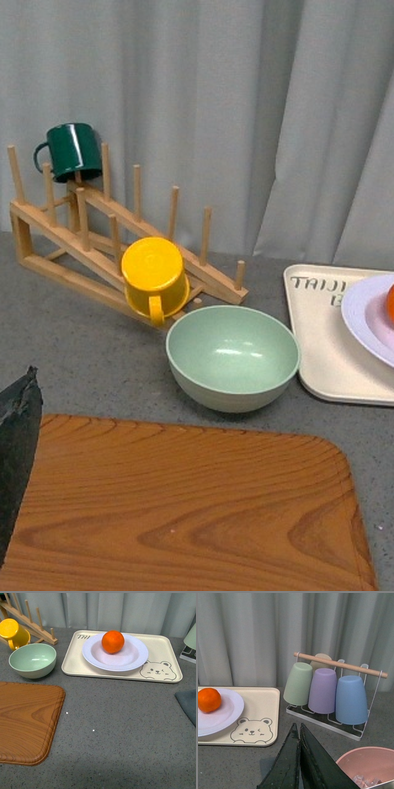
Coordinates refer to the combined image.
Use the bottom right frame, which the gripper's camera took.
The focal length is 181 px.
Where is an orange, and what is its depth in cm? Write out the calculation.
Location: (208, 700)
Opposite edges: (203, 688), (214, 710)
Apparent size = √((214 - 203)² + (710 - 688)²) = 25 px
Real size ≈ 7.9 cm
Distance from the camera = focal length · real size / apparent size = 181 · 7.9 / 25 = 57.2 cm
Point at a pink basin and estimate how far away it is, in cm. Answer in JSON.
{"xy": [378, 766], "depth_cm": 34.1}
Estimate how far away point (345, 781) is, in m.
0.062
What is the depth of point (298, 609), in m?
0.570
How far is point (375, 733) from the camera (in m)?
0.502
